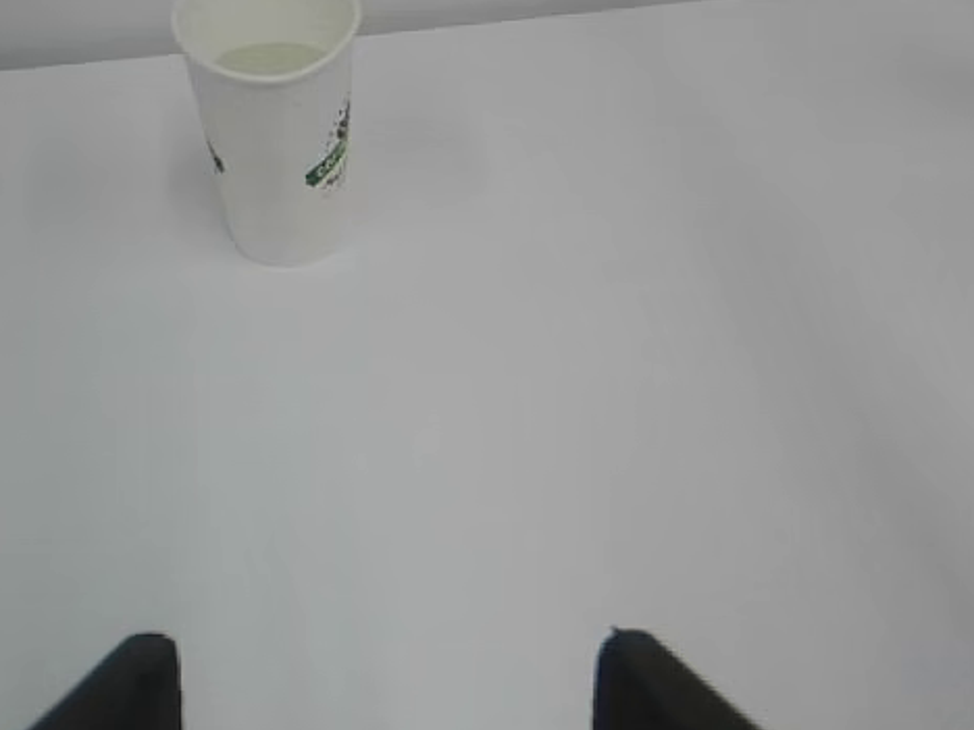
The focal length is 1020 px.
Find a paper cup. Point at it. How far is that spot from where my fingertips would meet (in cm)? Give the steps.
Where the fingertips would meet: pixel (388, 709), depth ≈ 12.0 cm
Paper cup: pixel (275, 117), depth ≈ 42.5 cm
Ahead = object depth − fingertip depth = 42.5 − 12.0 = 30.5 cm
Right of the fingertips ≈ -4.1 cm
Down from the fingertips ≈ -16.5 cm
Distance = √(ahead² + right² + down²) = √(30.5² + (-4.1)² + (-16.5)²) = 34.9 cm
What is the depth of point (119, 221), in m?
0.53
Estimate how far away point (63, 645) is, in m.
0.38
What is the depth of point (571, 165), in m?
0.55
